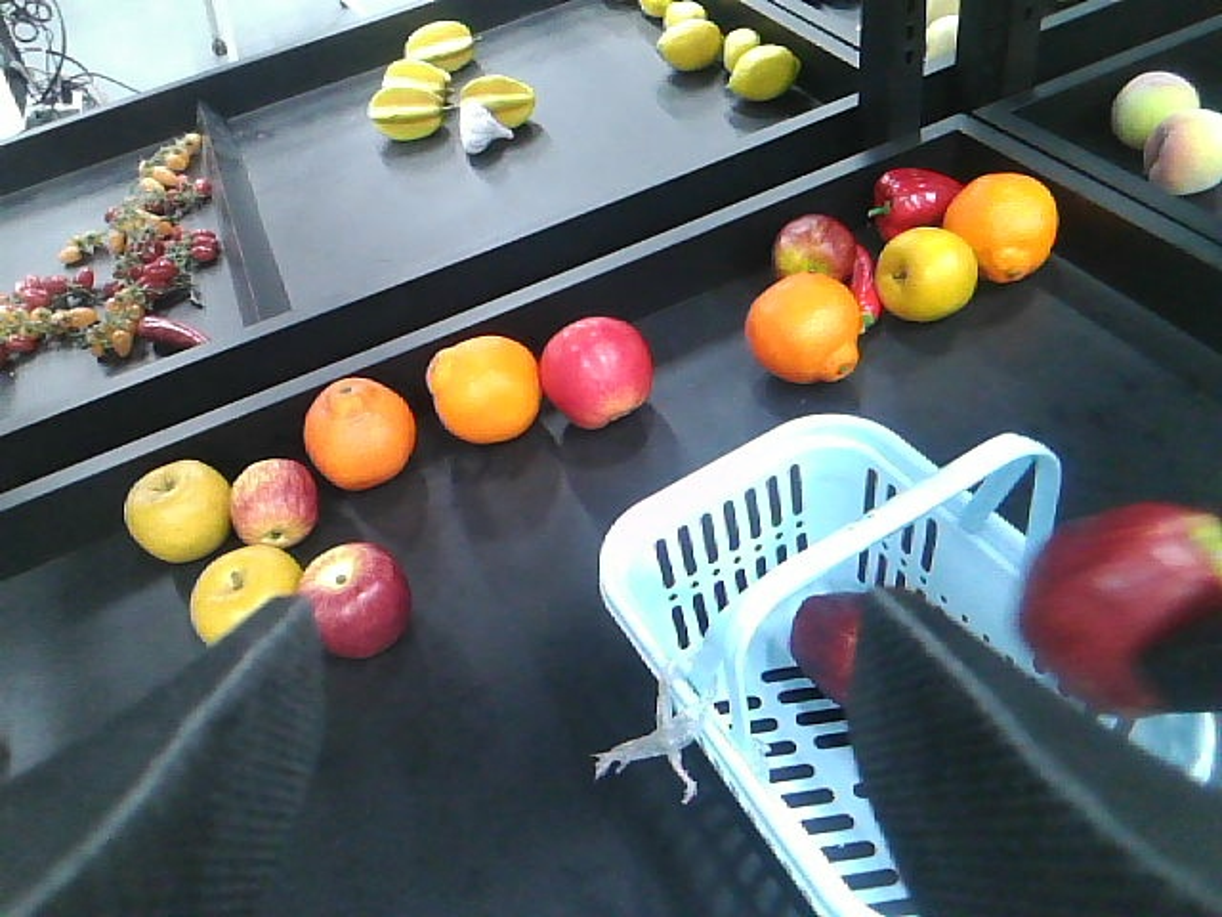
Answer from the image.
the bright red apple located at (x=596, y=363) width, estimated: 0.093 metres.
